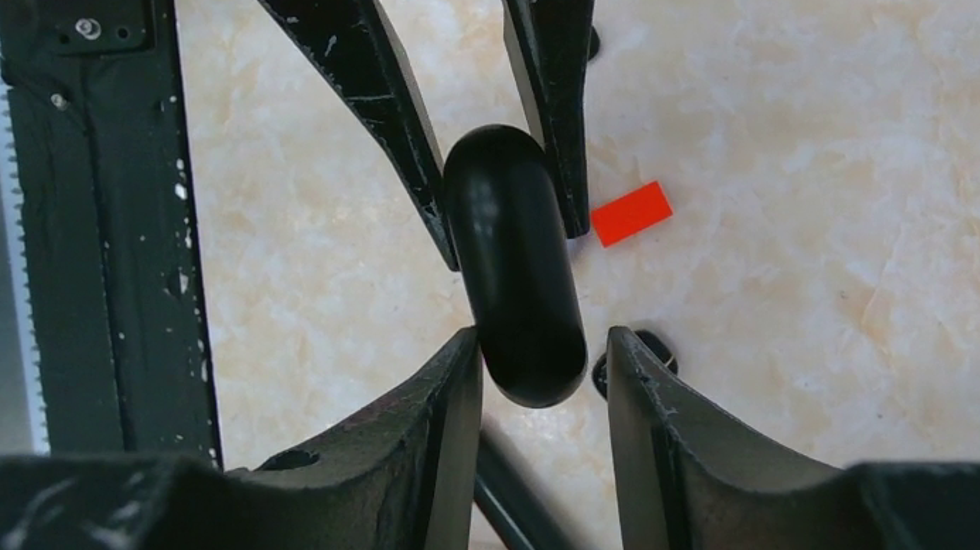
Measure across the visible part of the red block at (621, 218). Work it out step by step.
Physical size: about 5.1 cm
Edges: (595, 231), (665, 197)
Size in pixels = sqrt((665 - 595)^2 + (231 - 197)^2) = 78 px
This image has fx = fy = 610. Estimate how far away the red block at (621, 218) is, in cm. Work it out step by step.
Distance = focal length * physical size / size in pixels = 610 * 5.1 / 78 = 39.9 cm
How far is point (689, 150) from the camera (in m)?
0.409
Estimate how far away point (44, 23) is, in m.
0.409
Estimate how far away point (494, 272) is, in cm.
13.1
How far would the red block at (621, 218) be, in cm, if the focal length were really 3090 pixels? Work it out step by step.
Distance = focal length * physical size / size in pixels = 3090 * 5.1 / 78 = 202.0 cm
